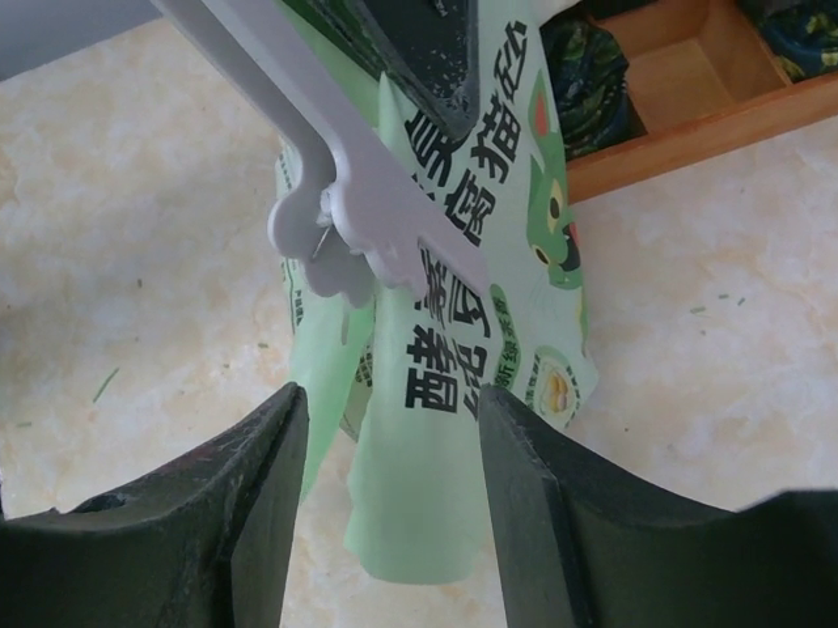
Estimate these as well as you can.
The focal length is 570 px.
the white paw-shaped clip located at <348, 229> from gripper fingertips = 5 cm.
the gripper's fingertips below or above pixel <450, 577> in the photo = Above.
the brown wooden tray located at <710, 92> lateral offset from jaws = Right by 20 cm.
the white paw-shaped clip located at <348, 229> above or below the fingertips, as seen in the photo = Above.
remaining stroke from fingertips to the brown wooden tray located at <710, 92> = 28 cm.
